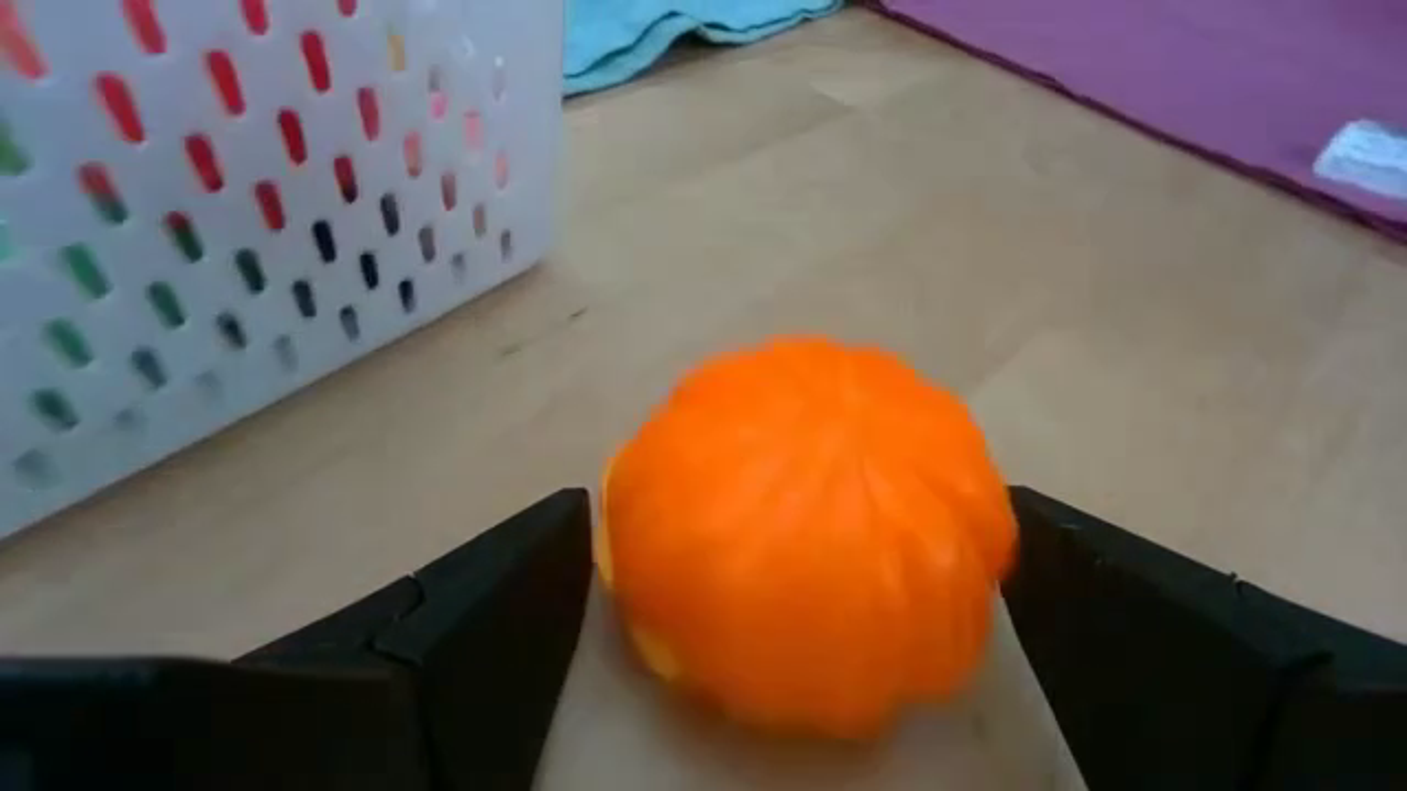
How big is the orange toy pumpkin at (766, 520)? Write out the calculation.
Real size ≈ 4.9 cm
Edge pixels: (606, 471), (995, 592)
Size in pixels = √((995 - 606)² + (592 - 471)²) = 407 px
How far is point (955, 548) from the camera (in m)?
0.08
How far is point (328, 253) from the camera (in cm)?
10.8
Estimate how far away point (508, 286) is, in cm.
14.5
